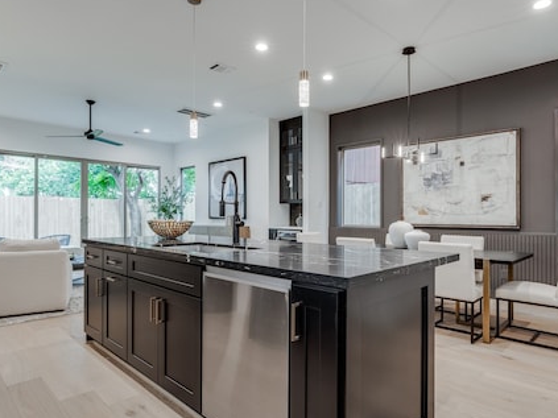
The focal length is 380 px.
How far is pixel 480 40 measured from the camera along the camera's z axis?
3.73 metres

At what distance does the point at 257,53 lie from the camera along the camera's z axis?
4.07 metres

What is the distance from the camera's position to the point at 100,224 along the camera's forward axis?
808 cm

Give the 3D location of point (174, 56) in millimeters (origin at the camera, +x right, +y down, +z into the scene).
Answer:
(-1114, -1634, 4114)

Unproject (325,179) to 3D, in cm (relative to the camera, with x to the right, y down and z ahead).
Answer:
(79, -49, 647)

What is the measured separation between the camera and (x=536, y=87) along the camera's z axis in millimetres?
4373

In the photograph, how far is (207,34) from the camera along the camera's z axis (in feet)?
11.9

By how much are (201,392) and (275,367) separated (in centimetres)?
61

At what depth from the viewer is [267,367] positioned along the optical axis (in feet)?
4.98

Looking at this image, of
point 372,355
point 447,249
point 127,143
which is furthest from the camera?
point 127,143

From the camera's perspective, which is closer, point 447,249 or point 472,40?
point 447,249

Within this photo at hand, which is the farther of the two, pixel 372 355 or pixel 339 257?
pixel 339 257

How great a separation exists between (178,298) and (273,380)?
29.8 inches

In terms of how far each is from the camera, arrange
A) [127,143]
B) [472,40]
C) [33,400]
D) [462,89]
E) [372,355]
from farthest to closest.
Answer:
[127,143]
[462,89]
[472,40]
[33,400]
[372,355]

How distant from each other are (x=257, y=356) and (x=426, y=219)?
4.29 metres

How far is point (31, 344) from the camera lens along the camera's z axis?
10.1 ft

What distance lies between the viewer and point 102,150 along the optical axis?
8.04m

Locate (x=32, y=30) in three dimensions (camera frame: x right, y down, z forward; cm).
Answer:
(-227, -164, 355)

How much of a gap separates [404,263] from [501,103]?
13.4ft

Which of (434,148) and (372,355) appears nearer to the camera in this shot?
(372,355)

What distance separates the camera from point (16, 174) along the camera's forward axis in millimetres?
7068

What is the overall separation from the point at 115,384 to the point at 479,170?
4.59 metres

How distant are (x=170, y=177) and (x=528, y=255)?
7551mm
